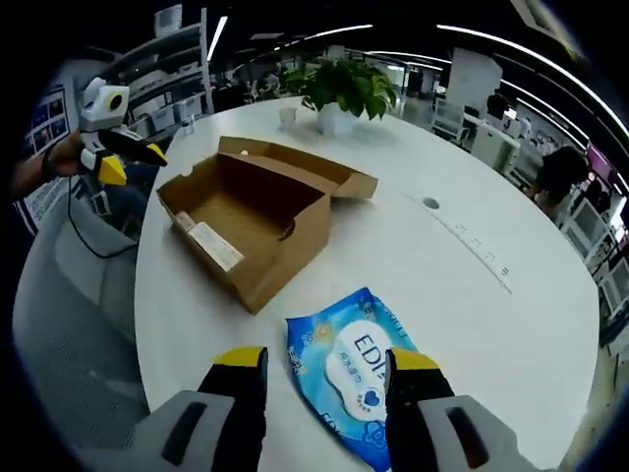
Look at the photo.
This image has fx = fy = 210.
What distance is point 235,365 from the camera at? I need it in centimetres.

around 7.9 cm

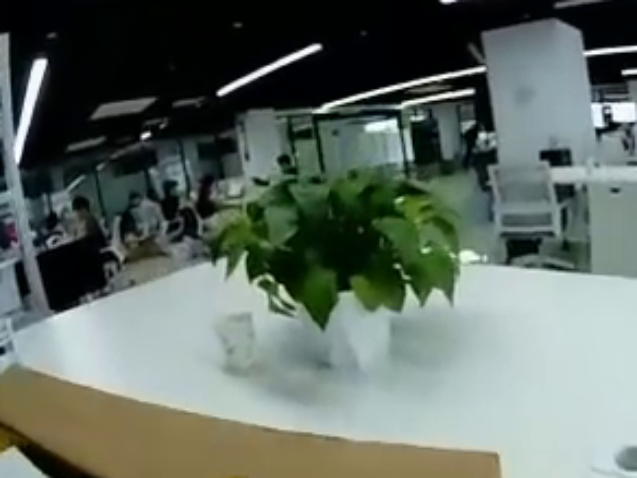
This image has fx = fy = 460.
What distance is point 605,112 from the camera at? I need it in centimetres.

around 520.3 cm

